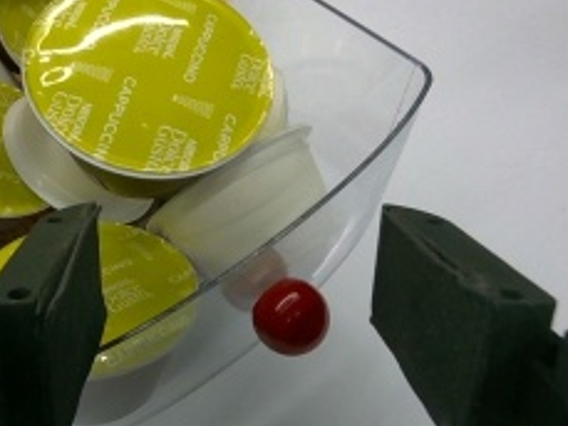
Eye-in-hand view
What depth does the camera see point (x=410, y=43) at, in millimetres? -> 418 millimetres, roughly.
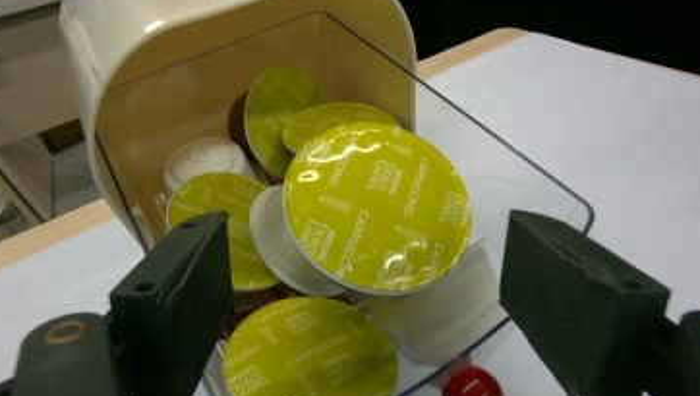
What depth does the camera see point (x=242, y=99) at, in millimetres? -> 197 millimetres, roughly.
